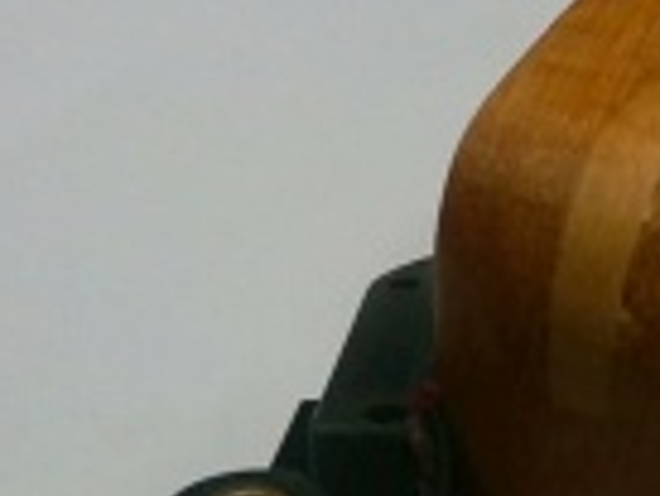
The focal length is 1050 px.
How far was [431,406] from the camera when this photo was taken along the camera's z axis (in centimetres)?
7.7

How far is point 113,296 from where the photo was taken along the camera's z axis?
0.247 metres

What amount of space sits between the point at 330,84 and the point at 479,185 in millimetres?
238

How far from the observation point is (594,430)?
6.6 cm

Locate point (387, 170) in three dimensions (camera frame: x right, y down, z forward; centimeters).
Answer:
(1.6, -2.0, 27.2)

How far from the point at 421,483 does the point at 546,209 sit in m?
0.024

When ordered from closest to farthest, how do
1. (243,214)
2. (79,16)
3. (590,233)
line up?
(590,233)
(243,214)
(79,16)

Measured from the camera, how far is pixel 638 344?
0.062m

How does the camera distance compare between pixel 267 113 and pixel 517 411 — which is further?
pixel 267 113

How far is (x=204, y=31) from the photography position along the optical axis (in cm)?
32.0

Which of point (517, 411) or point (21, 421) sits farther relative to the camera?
point (21, 421)

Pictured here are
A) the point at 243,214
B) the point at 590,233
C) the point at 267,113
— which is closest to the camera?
the point at 590,233

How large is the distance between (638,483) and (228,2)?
0.930ft

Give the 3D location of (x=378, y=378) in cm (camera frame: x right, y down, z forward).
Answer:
(0.4, 1.0, 8.3)

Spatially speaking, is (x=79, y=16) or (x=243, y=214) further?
(x=79, y=16)

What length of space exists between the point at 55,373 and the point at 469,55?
0.486 feet

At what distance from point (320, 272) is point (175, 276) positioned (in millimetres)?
33

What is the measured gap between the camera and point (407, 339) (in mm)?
88

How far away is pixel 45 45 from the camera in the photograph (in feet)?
1.047

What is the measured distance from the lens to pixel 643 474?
0.065 metres

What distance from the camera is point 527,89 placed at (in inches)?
2.65

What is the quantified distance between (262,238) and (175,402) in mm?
50

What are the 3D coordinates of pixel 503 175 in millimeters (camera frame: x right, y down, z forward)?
(11, -4, 64)
